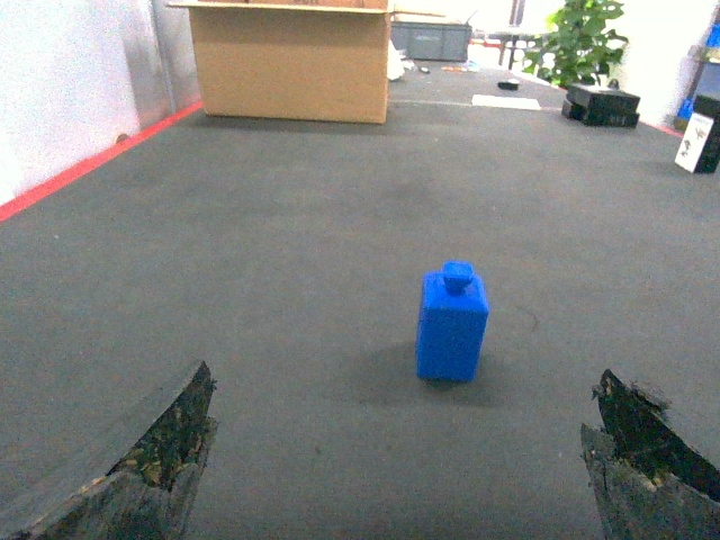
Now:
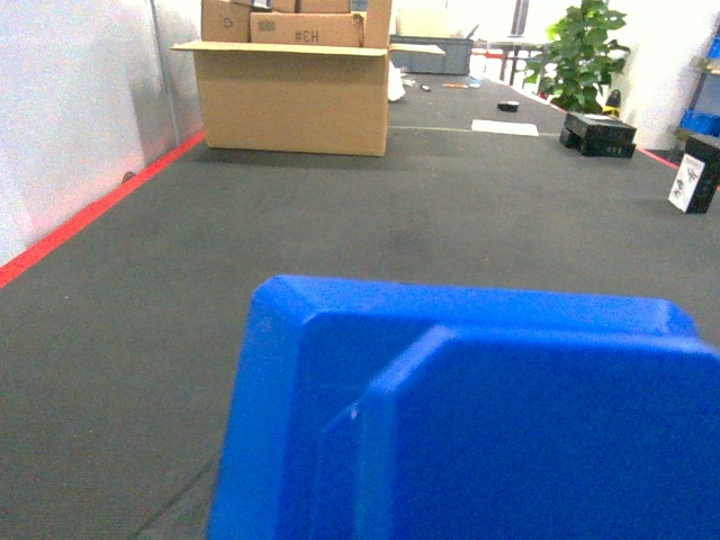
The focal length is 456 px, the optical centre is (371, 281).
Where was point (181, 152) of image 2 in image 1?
[177, 118]
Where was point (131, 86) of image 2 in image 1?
[125, 48]
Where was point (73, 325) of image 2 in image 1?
[64, 260]
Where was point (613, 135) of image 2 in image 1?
[617, 104]
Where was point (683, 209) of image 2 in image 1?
[690, 170]
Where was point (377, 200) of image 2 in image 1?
[379, 159]
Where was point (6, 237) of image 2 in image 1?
out of view
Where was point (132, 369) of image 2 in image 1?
[126, 297]
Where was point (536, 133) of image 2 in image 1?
[537, 107]
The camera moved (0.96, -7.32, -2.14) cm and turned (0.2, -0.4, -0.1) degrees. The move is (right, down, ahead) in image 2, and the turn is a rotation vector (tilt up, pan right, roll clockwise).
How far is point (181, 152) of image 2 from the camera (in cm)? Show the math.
In image 1: (177, 118)
Lens distortion: small
Without the rotation = (177, 118) rotated by (-0.2, 0.4, 0.1) degrees = (181, 120)
Parallax in y = 120 - 152 = -32 px
Pixels from centre = 120 - 281 = -161 px
Depth = (focal length * move down - pixels from centre * move ahead) / parallax = (456 * (-7.32) - (-161) * (-2.14)) / (-32) = (-3337.92 - 344.54) / (-32) = -3682.46 / (-32) = 115.1 cm
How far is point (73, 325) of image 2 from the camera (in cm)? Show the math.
In image 1: (64, 260)
Lens distortion: small
Without the rotation = (64, 260) rotated by (-0.2, 0.4, 0.1) degrees = (69, 261)
Parallax in y = 261 - 325 = -64 px
Pixels from centre = 261 - 281 = -20 px
Depth = (focal length * move down - pixels from centre * move ahead) / parallax = (456 * (-7.32) - (-20) * (-2.14)) / (-64) = (-3337.92 - 42.8) / (-64) = -3380.72 / (-64) = 52.8 cm
